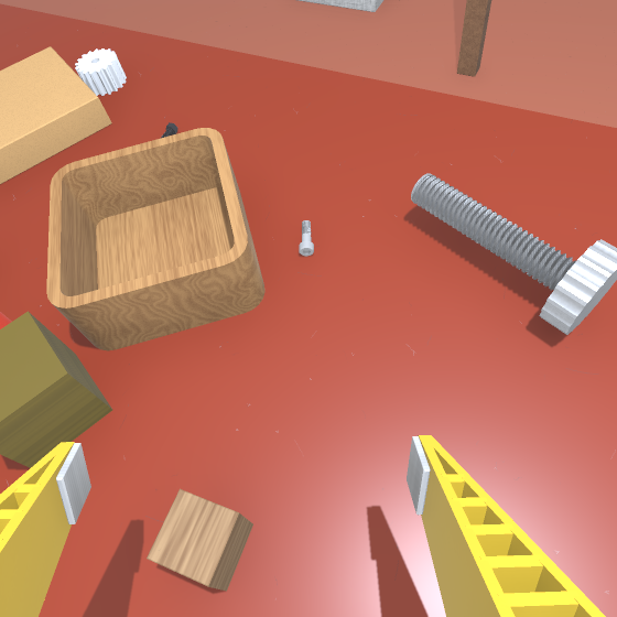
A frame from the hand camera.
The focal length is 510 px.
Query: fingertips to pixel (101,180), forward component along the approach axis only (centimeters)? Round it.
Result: 22
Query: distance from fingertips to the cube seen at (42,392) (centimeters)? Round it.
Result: 14
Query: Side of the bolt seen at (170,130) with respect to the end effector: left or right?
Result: left
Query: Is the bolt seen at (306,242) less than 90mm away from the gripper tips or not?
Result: no
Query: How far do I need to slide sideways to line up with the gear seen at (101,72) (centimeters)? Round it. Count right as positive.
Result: -14
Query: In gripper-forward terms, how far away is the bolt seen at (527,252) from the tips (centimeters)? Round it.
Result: 13
